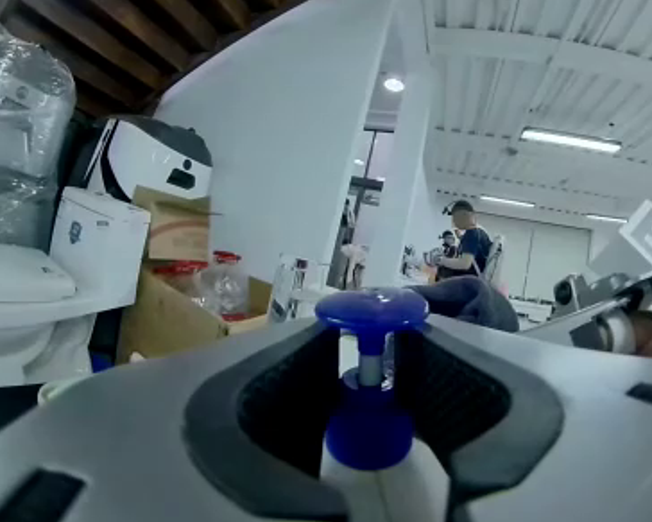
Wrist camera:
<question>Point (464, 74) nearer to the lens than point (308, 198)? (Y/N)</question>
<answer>N.</answer>
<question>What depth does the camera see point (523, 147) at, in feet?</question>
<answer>9.0</answer>
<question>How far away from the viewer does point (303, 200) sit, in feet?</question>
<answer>4.2</answer>
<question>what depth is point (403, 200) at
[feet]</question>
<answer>6.4</answer>
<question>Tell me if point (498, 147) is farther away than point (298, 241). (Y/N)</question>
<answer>Y.</answer>
